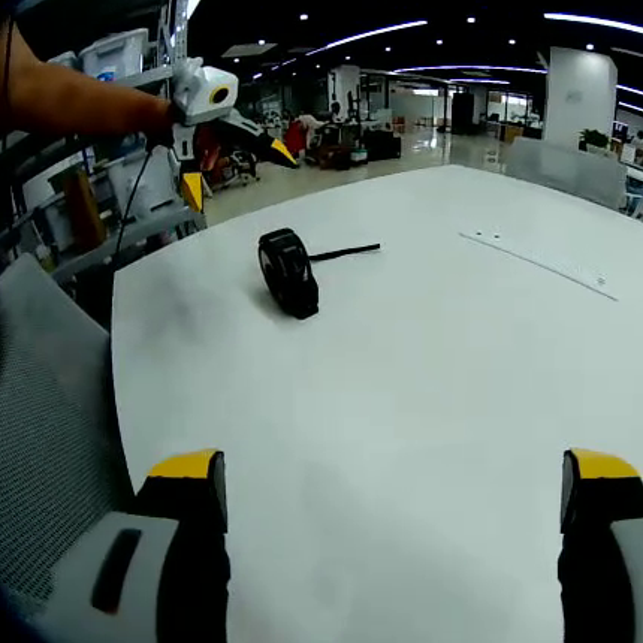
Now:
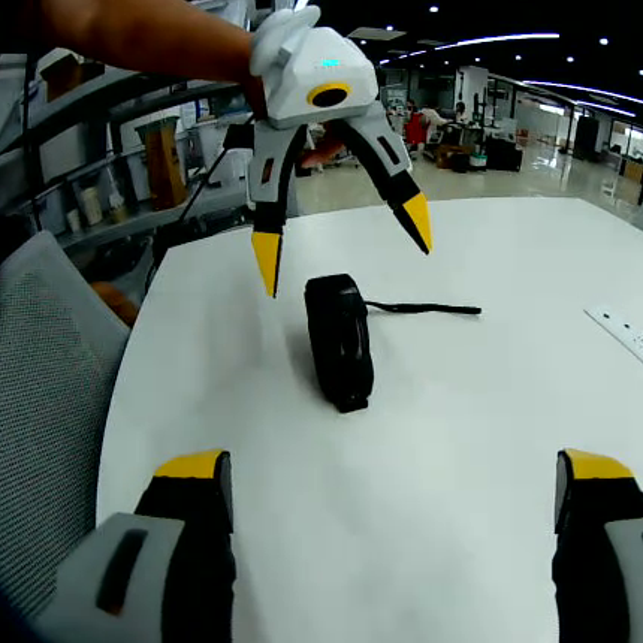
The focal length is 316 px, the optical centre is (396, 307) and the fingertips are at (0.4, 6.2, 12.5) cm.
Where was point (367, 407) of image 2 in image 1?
[318, 312]
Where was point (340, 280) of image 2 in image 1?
[284, 232]
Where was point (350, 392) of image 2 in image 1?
[305, 304]
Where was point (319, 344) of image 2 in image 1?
[273, 280]
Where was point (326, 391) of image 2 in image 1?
[286, 310]
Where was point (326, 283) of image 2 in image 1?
[274, 236]
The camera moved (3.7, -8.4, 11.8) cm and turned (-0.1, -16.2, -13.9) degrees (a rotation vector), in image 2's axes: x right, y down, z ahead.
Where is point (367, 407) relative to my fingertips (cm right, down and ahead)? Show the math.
Match in image 1: (318, 312)
Lens distortion: small
With the camera's turn undone = (318, 312) rotated by (0.1, 16.2, 13.9) degrees = (409, 304)
Shift in y = 304 - 407 = -103 px
Pixels from centre = 304 - 307 = -3 px
Depth = (focal length · move down - pixels from centre · move ahead) / shift = (316 · (-8.4) - (-3) · 11.8) / (-103) = (-2654.4 - (-35.4)) / (-103) = -2619 / (-103) = 25.4 cm
Right of the camera ≈ -2.4 cm
Down from the camera ≈ 8.4 cm
From the fingertips = (right, down, depth) - fingertips = (-2.4, 8.4, 25.4) - (0.4, 6.2, 12.5) = (-2.8, 2.2, 12.9) cm
Is that point where the fingertips would close? no
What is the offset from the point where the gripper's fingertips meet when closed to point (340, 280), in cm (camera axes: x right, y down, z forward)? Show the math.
Match in image 1: (284, 232)
Lens distortion: too large to triangulate
Estimated depth ≈ 25.4 cm
Right of the camera = (x - centre x) · depth / focal length = (340 - 396) · 25.4 / 316 = -4.5 cm
Down from the camera = (y - centre y) · depth / focal length = (280 - 307) · 25.4 / 316 = -2.2 cm
From the fingertips = (right, down, depth) - fingertips = (-4.5, -2.2, 25.4) - (0.4, 6.2, 12.5) = (-4.9, -8.4, 12.9) cm
Is that point where the fingertips would close? no
